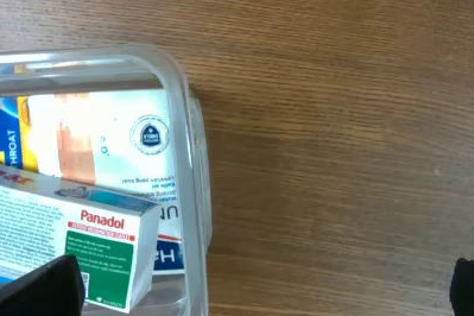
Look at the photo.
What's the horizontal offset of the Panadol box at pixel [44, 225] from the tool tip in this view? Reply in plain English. The arm's lateral step to align the jaws with the Panadol box at pixel [44, 225] is 11.2 centimeters to the left.
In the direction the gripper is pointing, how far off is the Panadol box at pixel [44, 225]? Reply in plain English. Looking down the gripper's axis, the fingertips are behind the Panadol box at pixel [44, 225] by 7.6 centimeters.
